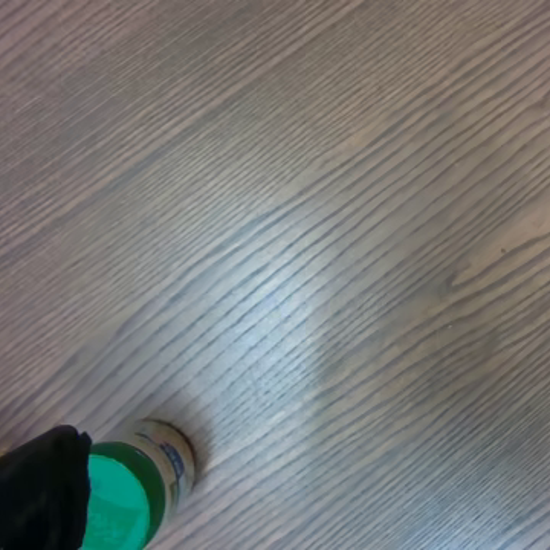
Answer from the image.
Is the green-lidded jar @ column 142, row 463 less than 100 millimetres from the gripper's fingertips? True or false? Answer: False
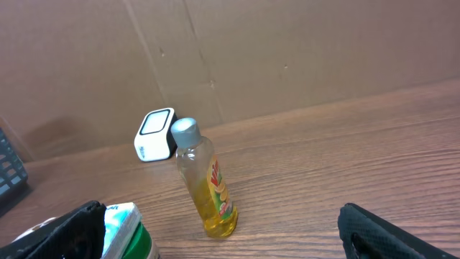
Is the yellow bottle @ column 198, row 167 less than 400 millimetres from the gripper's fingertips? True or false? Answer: True
